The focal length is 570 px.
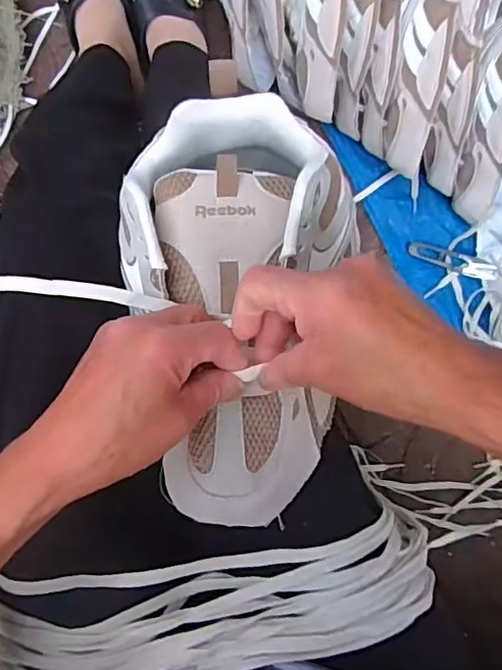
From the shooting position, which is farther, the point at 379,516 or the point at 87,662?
the point at 379,516

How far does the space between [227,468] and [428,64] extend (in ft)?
1.655

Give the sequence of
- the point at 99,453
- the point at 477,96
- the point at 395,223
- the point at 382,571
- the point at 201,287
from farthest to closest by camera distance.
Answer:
the point at 395,223 > the point at 477,96 > the point at 382,571 > the point at 201,287 > the point at 99,453

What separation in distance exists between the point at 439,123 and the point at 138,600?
59.3cm

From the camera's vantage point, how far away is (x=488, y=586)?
752mm

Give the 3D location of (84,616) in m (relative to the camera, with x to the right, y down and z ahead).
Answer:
(-0.104, 0.173, 0.341)

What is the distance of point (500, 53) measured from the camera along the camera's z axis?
0.630 meters

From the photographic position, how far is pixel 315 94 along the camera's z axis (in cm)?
65.3

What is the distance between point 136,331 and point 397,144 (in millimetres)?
511

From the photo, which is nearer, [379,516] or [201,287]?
[201,287]

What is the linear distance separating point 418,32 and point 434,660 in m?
0.770

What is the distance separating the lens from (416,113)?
642mm

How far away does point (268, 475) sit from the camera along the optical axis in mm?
328

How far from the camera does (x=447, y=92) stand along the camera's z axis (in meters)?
0.649

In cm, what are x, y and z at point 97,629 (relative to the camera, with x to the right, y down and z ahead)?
(-9.5, 18.0, 33.9)

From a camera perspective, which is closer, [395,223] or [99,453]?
[99,453]

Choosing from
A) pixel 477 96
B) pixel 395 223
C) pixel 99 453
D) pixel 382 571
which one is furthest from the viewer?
pixel 395 223

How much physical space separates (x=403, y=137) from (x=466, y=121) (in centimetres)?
6.8

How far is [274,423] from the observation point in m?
0.335

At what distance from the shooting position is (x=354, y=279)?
249 millimetres

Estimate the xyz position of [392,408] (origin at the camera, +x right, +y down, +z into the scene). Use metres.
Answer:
(0.058, 0.031, 0.253)

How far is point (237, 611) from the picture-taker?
13.70 inches

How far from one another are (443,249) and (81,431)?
1.990 feet
